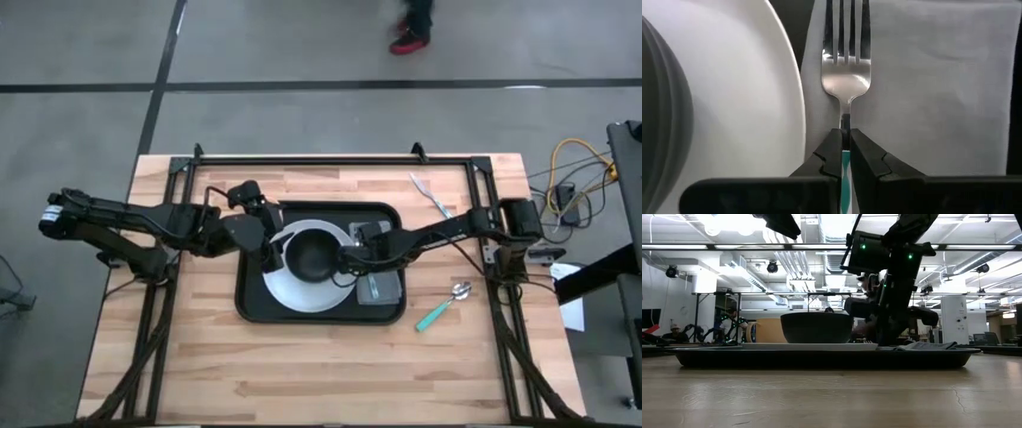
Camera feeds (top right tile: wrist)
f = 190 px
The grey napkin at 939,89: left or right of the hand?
Hmm, right.

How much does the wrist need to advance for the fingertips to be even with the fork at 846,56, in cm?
About 2.3 centimeters.

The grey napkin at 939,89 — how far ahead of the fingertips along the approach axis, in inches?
About 0.6 inches along the axis.

